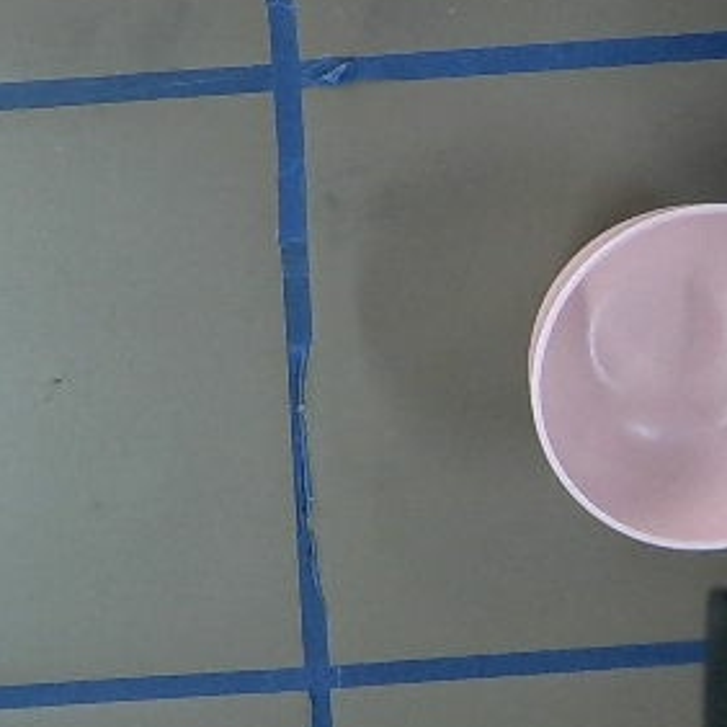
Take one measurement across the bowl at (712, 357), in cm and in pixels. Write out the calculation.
Physical size ~ 11.6 cm
Edges: (708, 204), (708, 547)
Size in the image = 547 - 204 = 343 px
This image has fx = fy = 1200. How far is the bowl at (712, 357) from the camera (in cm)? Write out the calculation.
Distance = focal length * physical size / size in the image = 1200 * 11.6 / 343 = 40.6 cm
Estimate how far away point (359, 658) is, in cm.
46.3
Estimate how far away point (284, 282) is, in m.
0.439
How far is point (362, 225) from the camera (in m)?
0.436
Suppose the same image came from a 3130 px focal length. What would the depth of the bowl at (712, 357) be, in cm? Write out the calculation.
Distance = focal length * physical size / size in the image = 3130 * 11.6 / 343 = 105.9 cm
